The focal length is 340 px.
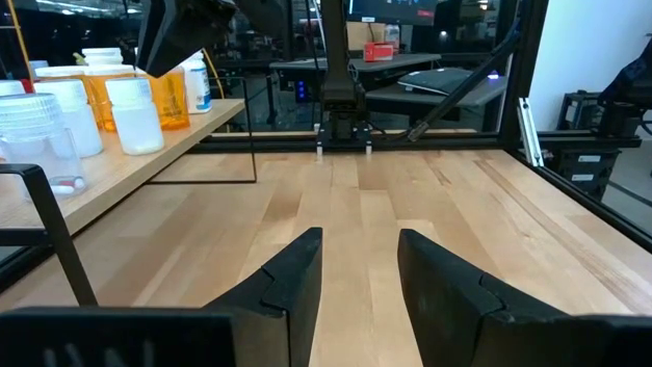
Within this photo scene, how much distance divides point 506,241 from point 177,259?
0.40 metres

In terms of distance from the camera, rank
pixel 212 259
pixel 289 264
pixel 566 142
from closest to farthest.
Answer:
pixel 289 264 < pixel 212 259 < pixel 566 142

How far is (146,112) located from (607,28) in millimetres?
3013

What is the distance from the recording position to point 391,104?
0.97 meters

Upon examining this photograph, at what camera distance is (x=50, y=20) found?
8.056 ft

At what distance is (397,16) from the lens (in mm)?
1147

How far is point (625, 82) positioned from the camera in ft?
2.09

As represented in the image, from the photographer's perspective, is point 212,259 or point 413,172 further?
point 413,172

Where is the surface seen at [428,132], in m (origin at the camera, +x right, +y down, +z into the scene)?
(0.237, -0.117, 0.772)

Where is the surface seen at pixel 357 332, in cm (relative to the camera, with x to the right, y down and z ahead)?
(2.7, 12.9, 29.0)

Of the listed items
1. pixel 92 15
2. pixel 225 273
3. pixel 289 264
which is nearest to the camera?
pixel 289 264

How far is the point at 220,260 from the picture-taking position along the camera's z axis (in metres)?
0.39

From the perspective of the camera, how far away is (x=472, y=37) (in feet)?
11.19

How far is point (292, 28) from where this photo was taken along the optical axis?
1.26m

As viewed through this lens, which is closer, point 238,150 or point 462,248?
point 462,248

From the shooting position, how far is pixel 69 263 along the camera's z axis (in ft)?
0.62

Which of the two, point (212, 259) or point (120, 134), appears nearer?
point (120, 134)

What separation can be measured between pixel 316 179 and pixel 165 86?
30.7 cm

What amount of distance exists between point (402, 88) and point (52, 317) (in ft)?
3.60

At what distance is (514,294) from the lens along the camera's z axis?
63 millimetres

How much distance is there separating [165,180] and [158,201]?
0.288 feet

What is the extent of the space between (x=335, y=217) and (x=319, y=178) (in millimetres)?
149

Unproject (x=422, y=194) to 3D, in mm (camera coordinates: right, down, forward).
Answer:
(154, 18, 532)
